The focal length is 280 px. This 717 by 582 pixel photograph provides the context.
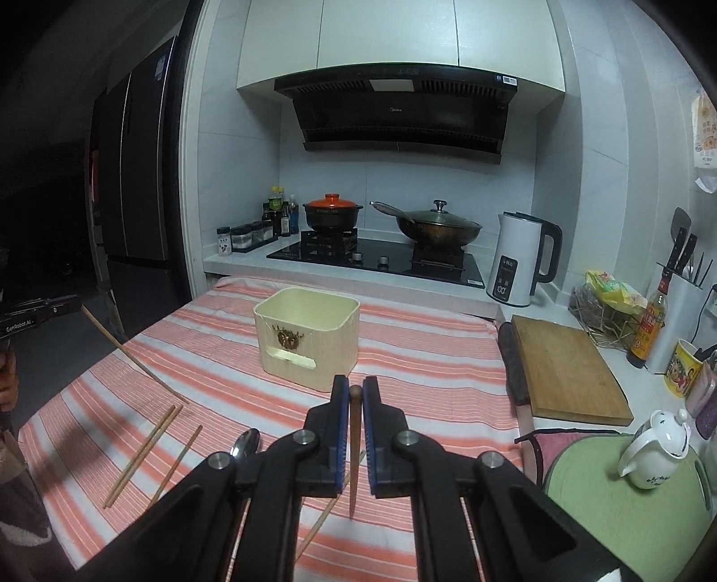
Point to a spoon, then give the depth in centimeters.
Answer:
(245, 443), 31.5 centimeters

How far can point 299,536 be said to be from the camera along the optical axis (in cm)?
22.5

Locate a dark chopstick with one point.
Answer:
(353, 452)

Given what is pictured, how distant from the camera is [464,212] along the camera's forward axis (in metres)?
1.120

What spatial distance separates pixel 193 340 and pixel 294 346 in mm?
303

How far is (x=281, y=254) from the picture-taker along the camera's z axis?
977mm

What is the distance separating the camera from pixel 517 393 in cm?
38.4

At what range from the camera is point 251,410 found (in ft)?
1.306

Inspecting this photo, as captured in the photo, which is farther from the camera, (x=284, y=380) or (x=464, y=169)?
(x=464, y=169)

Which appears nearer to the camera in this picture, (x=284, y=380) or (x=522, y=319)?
(x=284, y=380)

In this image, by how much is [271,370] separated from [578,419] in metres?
0.520

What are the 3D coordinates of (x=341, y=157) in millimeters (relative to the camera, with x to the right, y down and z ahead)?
(-61, -734, 1184)

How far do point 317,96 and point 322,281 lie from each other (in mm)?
810

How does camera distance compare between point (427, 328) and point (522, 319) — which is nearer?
point (522, 319)

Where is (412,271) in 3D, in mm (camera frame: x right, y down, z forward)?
(188, -121, 859)

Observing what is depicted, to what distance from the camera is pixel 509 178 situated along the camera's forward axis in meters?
0.981

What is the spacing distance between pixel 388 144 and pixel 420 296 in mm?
804

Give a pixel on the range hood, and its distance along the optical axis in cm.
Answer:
(397, 110), 86.7 cm

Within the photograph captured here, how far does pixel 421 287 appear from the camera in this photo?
2.458ft

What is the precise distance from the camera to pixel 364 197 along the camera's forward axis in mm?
1239
